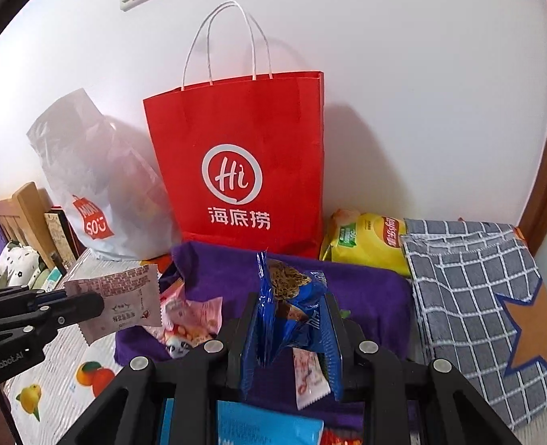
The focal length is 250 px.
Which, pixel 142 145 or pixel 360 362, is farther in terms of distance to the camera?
pixel 142 145

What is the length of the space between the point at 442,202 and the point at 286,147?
32.2 centimetres

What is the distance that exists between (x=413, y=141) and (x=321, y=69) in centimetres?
18.6

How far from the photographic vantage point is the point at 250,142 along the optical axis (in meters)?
0.273

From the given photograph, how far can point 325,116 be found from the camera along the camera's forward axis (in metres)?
0.355

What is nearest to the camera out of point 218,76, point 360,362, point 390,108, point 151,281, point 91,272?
point 360,362

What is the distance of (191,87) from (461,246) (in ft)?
1.641

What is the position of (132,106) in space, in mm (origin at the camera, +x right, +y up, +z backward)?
(-285, 234, -397)

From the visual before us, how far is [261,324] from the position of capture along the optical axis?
0.100 meters

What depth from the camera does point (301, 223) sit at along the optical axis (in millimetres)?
321

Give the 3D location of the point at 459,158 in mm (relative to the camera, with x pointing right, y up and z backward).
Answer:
(319, 117, -329)

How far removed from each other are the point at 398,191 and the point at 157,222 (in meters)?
0.420

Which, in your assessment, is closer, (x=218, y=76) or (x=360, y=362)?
(x=360, y=362)

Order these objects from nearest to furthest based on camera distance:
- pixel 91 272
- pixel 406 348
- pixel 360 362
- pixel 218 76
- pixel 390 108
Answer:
pixel 360 362, pixel 406 348, pixel 390 108, pixel 218 76, pixel 91 272

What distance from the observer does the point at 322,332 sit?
96 millimetres

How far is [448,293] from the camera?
261 millimetres

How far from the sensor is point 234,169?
0.989 ft

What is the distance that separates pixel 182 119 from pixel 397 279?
34.8cm

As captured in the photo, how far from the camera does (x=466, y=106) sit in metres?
0.278

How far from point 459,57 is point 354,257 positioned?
0.370 metres

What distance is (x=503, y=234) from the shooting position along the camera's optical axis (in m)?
0.274

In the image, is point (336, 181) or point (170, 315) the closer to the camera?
point (170, 315)

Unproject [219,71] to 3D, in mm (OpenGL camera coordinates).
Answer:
(-91, 246, -342)
